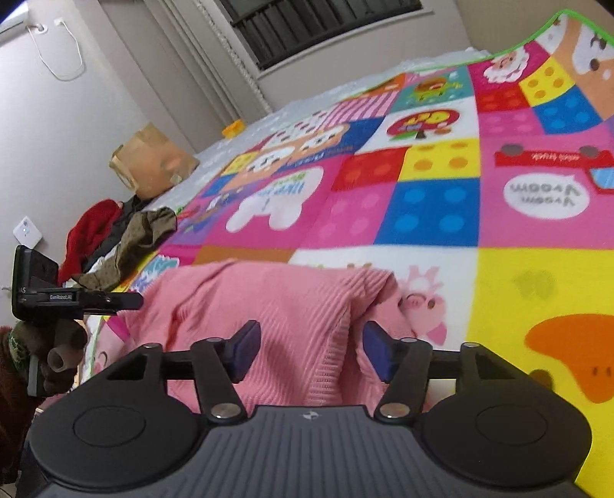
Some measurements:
In camera coordinates, the spot at 474,333 has a depth of 0.153 m.
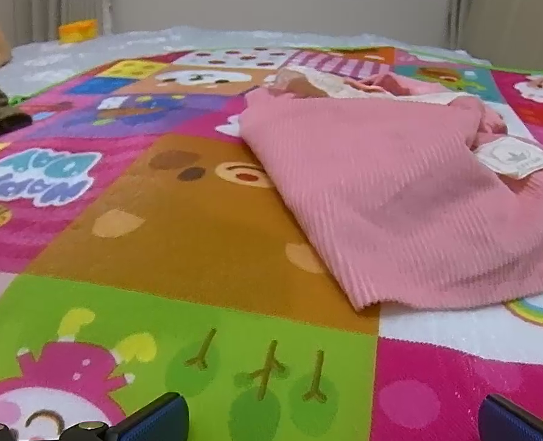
In camera coordinates, the spot at 531,217 has a depth of 0.243 m.
